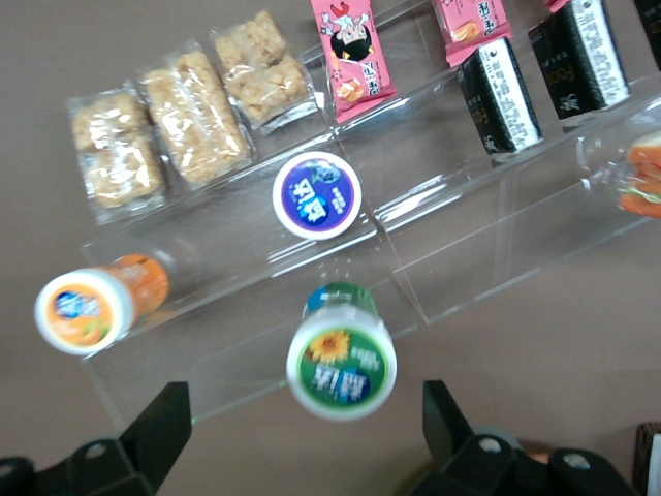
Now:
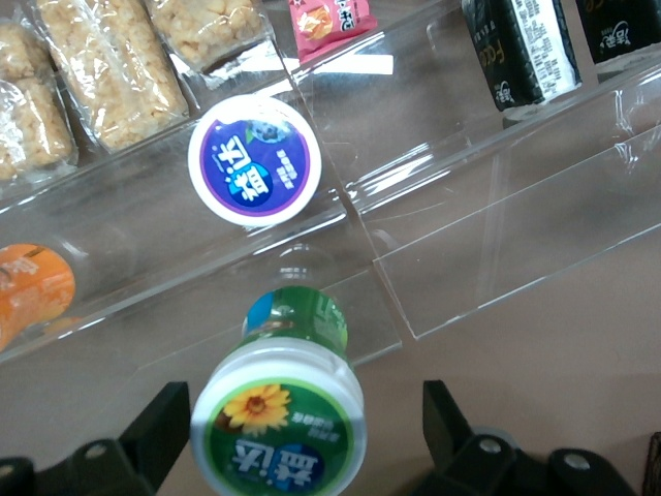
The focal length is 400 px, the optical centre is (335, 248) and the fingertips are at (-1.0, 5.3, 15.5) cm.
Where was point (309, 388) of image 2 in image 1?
[362, 332]
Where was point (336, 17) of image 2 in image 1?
[365, 86]
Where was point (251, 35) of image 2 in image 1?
[300, 99]
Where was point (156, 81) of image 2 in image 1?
[229, 133]
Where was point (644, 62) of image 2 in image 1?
[592, 120]
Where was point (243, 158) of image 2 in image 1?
[309, 193]
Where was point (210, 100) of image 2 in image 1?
[266, 146]
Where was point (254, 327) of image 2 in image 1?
[316, 307]
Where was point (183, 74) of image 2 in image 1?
[246, 126]
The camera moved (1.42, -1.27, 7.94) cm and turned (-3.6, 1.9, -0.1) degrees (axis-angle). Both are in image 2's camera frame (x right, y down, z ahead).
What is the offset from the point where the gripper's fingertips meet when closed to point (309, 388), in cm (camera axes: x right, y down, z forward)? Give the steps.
Match in image 1: (362, 332)
Lens distortion: small
With the camera's turn undone = (362, 332) rotated by (3.6, -1.9, 0.1) degrees = (348, 306)
Shift in y = 306 − 388 = -82 px
Pixels from centre = 306 − 248 = 58 px
Depth = (focal length × move down − pixels from centre × move ahead) ÷ shift = (400 × (-1.27) − 58 × 7.94) ÷ (-82) = (-508 − 460.52) ÷ (-82) = -968.52 ÷ (-82) = 11.8 cm
Right of the camera = (x − centre x) × depth ÷ focal length = (309 − 335) × 11.8 ÷ 400 = -0.8 cm
Down from the camera = (y − centre y) × depth ÷ focal length = (388 − 248) × 11.8 ÷ 400 = 4.1 cm
From the fingertips = (right, down, depth) − fingertips = (-0.8, 4.1, 11.8) − (-1.0, 5.3, 15.5) = (0.2, -1.2, -3.7) cm
Between the fingers? maybe
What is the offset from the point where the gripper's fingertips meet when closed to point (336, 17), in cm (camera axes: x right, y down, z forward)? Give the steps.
Match in image 1: (365, 86)
Lens distortion: small
With the camera's turn undone = (365, 86) rotated by (3.6, -1.9, 0.1) degrees = (353, 56)
Shift in y = 56 − 17 = 39 px
Pixels from centre = 56 − 248 = -192 px
Depth = (focal length × move down − pixels from centre × move ahead) ÷ shift = (400 × (-1.27) − (-192) × 7.94) ÷ 39 = (-508 − (-1524.48)) ÷ 39 = 1016.48 ÷ 39 = 26.1 cm
Right of the camera ≈ 0.1 cm
Down from the camera ≈ -15.3 cm
From the fingertips = (right, down, depth) − fingertips = (0.1, -15.3, 26.1) − (-1.0, 5.3, 15.5) = (1.1, -20.6, 10.6) cm
Between the fingers? no
